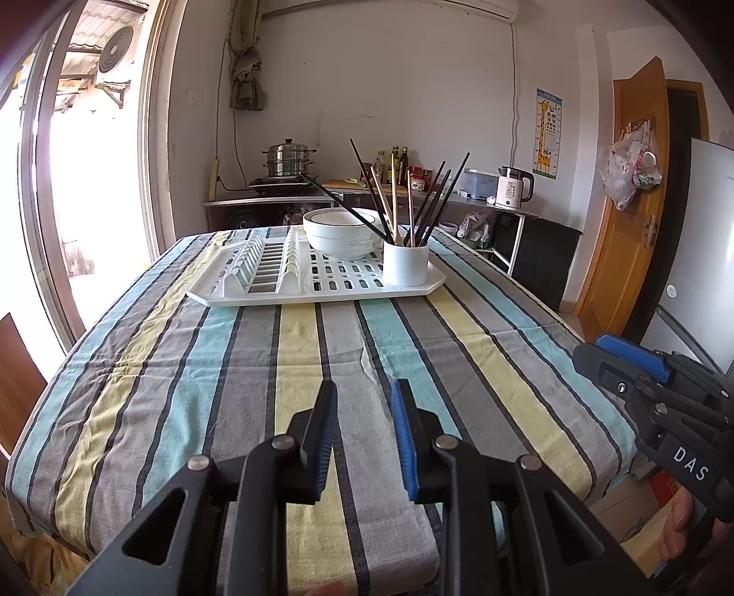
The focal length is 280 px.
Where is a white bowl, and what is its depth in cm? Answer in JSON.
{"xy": [335, 232], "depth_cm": 43.7}
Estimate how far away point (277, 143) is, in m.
1.521
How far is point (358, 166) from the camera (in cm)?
161.4
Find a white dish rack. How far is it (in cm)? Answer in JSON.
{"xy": [258, 270], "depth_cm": 45.1}
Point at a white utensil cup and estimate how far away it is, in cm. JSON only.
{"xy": [403, 263], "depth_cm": 39.1}
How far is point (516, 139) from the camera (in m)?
1.446
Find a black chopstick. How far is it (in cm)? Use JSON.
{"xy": [383, 222], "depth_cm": 40.3}
